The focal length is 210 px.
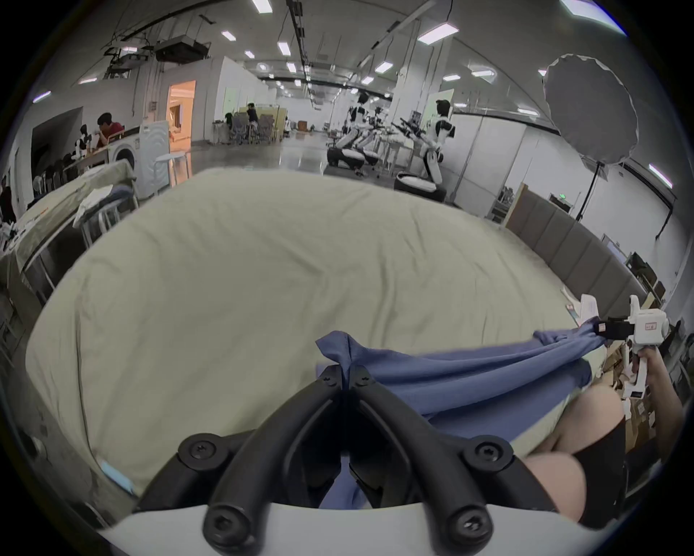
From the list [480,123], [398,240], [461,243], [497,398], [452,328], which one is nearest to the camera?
[497,398]

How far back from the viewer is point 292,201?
0.594 meters

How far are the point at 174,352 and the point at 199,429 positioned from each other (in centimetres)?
9.9

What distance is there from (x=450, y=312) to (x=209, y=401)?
384 millimetres

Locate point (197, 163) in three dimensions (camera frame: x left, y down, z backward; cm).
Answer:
(303.6, -234.1, -298.3)

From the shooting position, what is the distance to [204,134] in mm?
4426

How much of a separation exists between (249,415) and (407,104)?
6.832m

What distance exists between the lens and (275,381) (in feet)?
0.626

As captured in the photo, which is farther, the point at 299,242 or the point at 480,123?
the point at 480,123

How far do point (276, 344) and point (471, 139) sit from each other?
4.195m

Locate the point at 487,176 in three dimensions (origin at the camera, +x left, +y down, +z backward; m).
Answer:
(-2.180, -1.592, -2.462)

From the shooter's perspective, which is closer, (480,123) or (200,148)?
(480,123)

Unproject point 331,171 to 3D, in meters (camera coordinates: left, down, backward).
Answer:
(0.284, -1.957, -3.398)

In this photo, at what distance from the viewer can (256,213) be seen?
0.484 meters

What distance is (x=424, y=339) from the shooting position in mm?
282

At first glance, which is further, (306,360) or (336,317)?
(336,317)

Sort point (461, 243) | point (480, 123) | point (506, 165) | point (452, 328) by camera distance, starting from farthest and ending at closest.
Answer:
1. point (480, 123)
2. point (506, 165)
3. point (461, 243)
4. point (452, 328)

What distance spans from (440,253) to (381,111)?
534.1 cm

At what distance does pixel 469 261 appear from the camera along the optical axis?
542mm

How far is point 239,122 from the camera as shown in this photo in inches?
172.36

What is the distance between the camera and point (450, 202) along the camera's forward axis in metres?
3.354

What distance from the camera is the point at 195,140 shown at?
4.474 m

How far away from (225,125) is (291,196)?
271.05 inches
